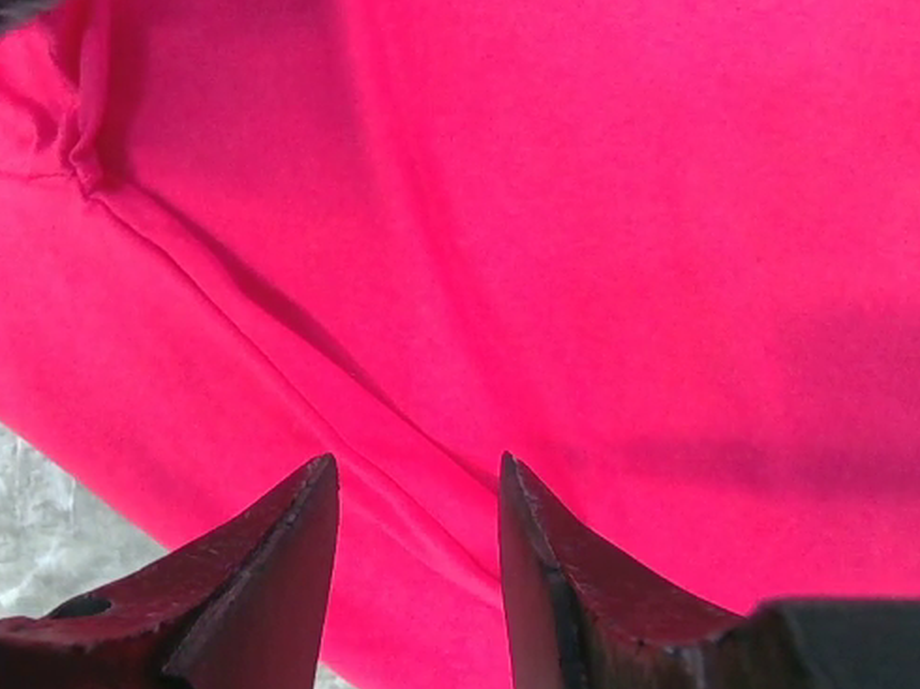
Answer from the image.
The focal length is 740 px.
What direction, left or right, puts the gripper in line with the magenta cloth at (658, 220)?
right
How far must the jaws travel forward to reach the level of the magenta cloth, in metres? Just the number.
0.09
